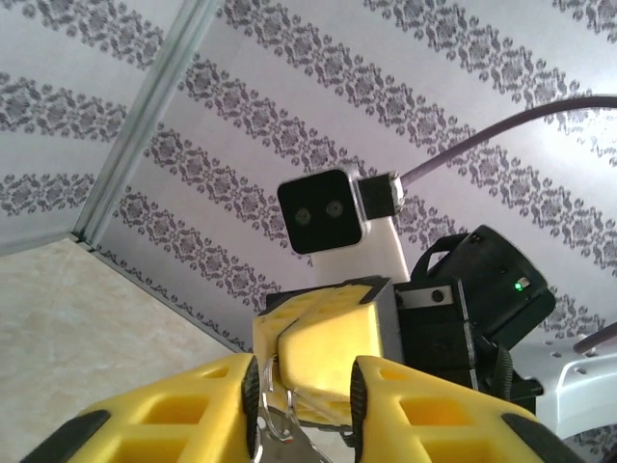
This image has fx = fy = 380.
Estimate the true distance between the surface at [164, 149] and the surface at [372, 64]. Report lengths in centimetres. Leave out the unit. 38.7
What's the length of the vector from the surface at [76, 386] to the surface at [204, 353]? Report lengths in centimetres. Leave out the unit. 19.8
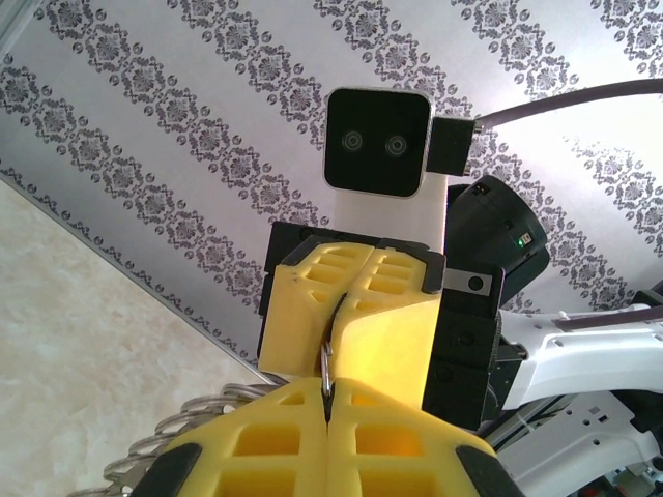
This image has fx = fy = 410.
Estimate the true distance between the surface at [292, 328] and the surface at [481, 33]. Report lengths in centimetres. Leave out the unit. 60.7
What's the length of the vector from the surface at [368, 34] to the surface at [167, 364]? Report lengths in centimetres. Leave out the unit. 51.0
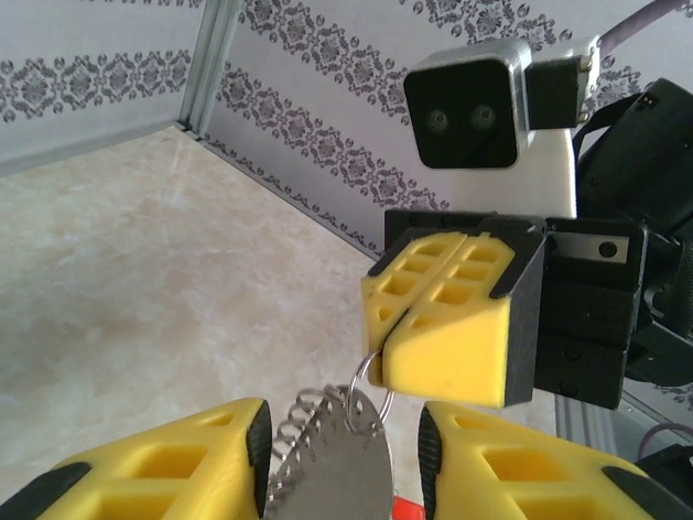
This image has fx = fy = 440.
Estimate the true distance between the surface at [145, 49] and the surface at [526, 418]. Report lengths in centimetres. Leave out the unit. 70.7
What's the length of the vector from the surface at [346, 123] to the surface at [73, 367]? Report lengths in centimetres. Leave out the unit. 49.8
